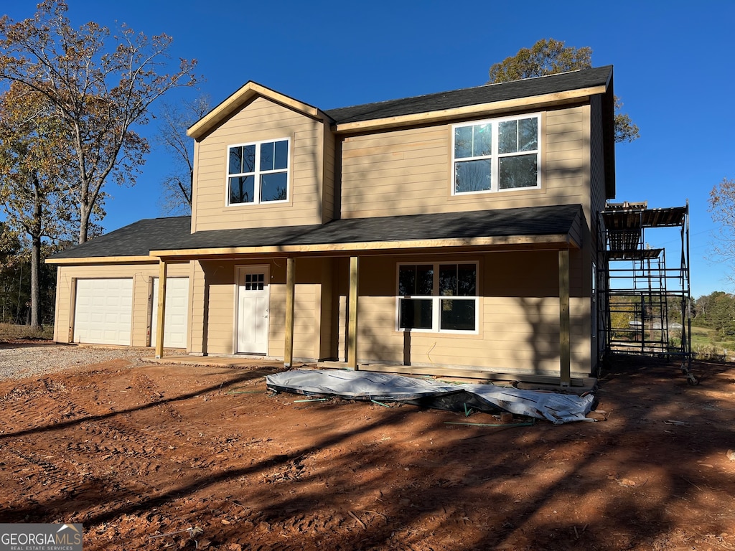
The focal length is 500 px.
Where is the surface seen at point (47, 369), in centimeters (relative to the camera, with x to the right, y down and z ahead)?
(-698, 204, 1098)

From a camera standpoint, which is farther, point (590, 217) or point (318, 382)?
point (590, 217)

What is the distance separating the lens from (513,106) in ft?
32.5

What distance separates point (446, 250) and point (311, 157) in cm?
429

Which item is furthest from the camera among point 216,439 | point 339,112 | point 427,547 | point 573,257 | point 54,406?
point 339,112

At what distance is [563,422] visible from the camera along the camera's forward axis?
628 cm

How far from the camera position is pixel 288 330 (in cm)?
1045

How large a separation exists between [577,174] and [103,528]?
29.8 feet

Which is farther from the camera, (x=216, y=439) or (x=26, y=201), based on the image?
(x=26, y=201)

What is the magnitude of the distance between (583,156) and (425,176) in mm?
3151

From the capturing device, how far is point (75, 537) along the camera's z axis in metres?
3.50

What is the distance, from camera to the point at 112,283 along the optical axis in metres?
16.0

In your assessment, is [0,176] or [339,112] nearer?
[339,112]

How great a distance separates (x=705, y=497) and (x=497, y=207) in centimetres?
695

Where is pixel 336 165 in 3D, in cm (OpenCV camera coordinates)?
(-72, -261, 1194)

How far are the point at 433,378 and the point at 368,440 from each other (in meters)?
3.61

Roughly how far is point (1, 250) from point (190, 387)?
20.8 meters

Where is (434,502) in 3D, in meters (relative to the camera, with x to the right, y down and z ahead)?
(0.53, 1.81, 4.00)

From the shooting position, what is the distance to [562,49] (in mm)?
25203

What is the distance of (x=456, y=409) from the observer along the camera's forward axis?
6887mm

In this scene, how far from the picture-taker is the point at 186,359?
11523mm

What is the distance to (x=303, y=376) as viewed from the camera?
334 inches

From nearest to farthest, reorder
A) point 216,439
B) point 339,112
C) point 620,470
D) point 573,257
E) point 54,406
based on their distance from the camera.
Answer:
point 620,470 → point 216,439 → point 54,406 → point 573,257 → point 339,112
